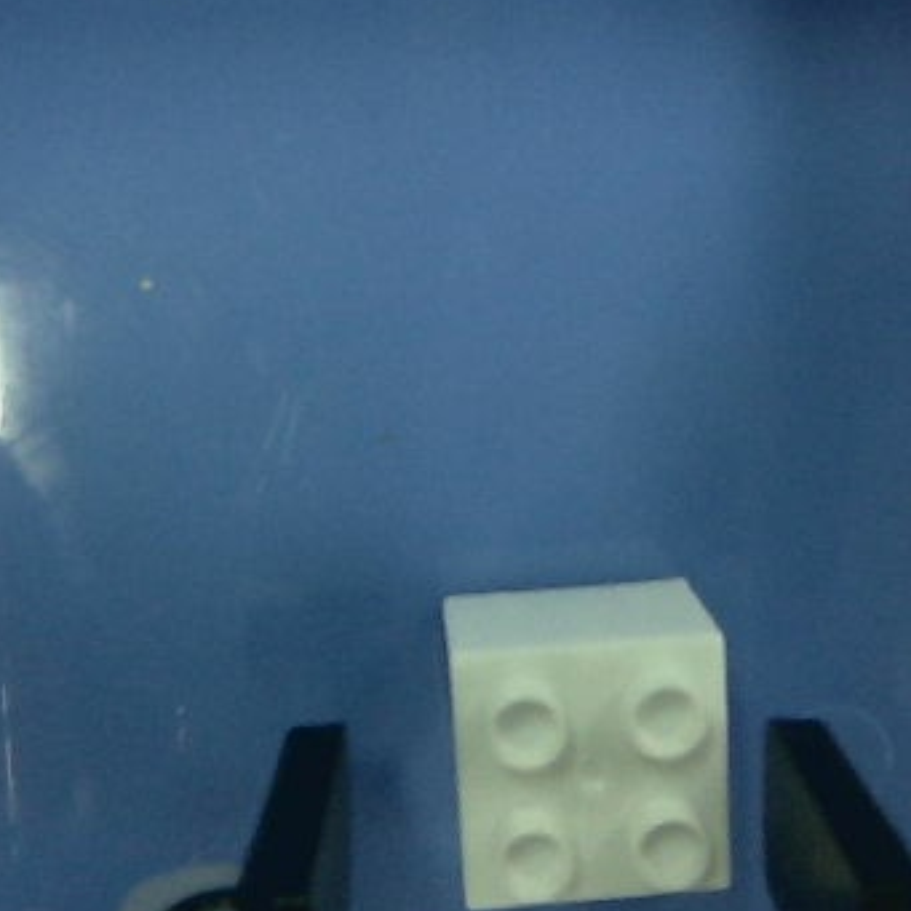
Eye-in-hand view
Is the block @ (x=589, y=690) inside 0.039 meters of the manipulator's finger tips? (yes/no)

Yes.

